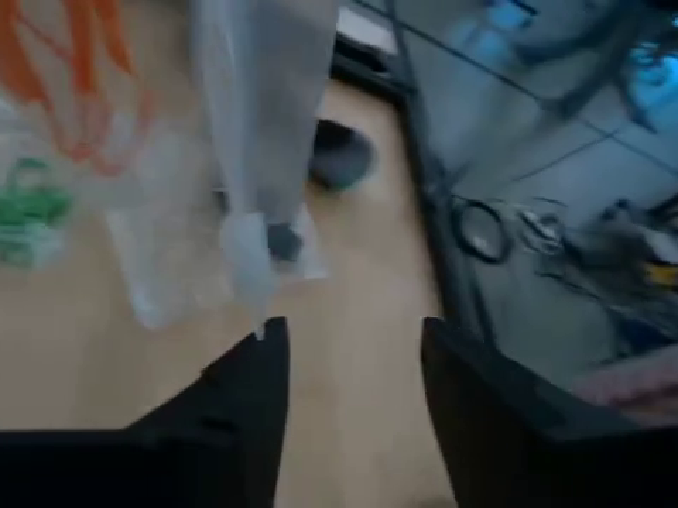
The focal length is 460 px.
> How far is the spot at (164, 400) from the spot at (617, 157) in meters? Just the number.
3.69
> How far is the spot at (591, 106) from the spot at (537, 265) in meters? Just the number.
2.19
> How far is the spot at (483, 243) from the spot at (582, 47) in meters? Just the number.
3.21
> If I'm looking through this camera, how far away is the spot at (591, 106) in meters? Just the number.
3.55
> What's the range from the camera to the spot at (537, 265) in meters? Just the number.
2.00
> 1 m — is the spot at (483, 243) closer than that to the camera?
No
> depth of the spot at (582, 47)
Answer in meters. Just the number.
4.08
